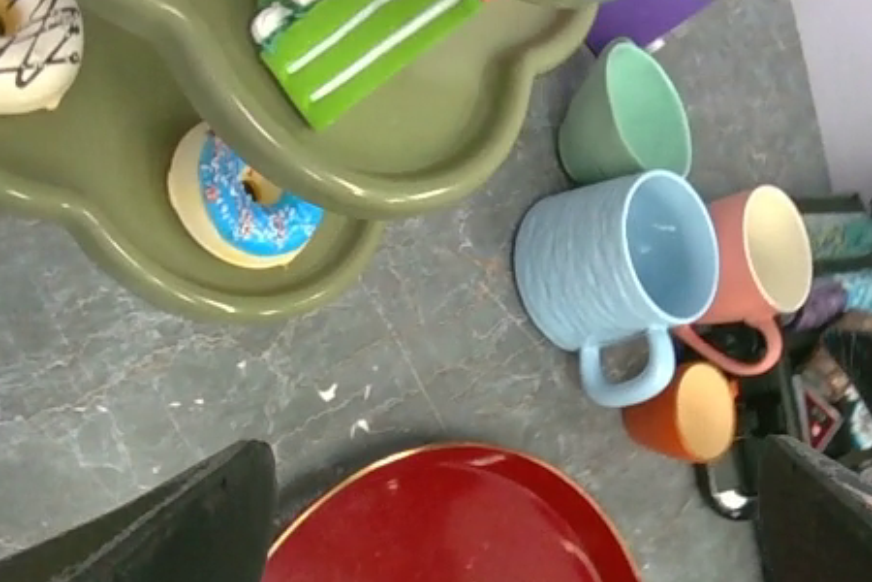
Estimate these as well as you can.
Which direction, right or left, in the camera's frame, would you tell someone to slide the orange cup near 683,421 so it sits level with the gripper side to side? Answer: left
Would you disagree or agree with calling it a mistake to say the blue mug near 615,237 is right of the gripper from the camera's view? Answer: disagree
